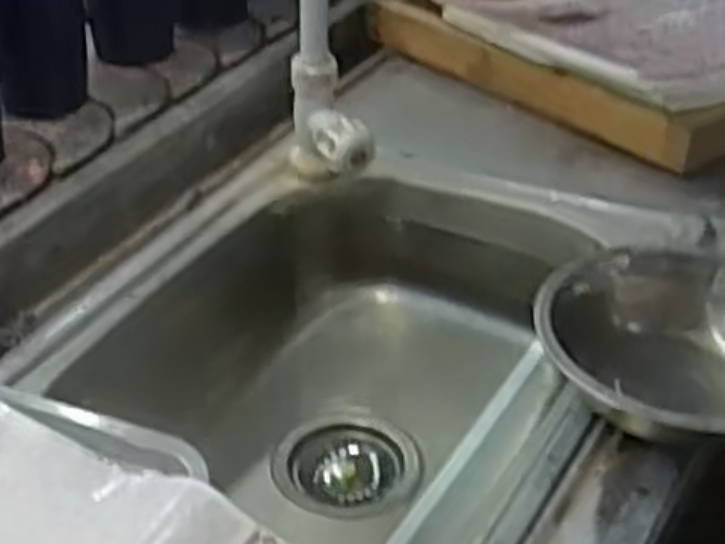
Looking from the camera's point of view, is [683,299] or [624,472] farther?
[683,299]

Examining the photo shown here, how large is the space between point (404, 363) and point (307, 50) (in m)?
0.254

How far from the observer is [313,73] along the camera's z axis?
0.845 meters

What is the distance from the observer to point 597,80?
3.031 ft

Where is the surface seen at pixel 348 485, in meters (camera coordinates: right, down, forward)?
(-0.011, 0.156, 0.777)

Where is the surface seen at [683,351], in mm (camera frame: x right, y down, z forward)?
(195, 50, 679)

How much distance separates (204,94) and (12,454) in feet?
1.471

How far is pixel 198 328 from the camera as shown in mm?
809

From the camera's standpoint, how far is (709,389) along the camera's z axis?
664 millimetres

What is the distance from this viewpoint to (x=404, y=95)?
1051 mm

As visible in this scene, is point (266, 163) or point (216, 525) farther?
point (266, 163)

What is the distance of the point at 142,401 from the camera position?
30.10 inches

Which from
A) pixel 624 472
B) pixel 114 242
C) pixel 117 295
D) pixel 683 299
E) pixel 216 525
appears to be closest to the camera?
pixel 216 525

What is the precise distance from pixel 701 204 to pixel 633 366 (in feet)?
0.779

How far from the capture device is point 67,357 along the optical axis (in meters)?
0.703

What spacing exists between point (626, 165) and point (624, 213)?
0.251ft

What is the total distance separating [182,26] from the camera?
1056 millimetres

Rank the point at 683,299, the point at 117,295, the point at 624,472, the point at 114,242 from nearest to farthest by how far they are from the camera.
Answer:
the point at 624,472, the point at 683,299, the point at 117,295, the point at 114,242

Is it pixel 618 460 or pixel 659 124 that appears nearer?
pixel 618 460

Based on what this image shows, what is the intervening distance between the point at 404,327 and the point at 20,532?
0.408m

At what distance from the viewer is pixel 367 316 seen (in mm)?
876

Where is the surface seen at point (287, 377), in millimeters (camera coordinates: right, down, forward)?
(-61, 85, 866)

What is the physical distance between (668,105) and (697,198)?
0.082 meters
